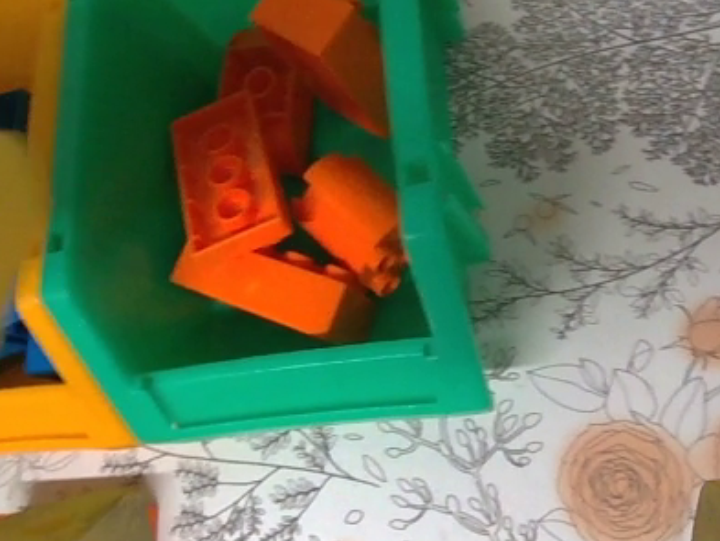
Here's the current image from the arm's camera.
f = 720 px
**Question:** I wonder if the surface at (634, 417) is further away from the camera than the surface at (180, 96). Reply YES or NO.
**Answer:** NO

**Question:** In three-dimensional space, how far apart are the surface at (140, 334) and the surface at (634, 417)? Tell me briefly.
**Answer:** approx 15.9 centimeters

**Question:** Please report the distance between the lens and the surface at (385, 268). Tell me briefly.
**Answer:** Around 23.6 centimeters.

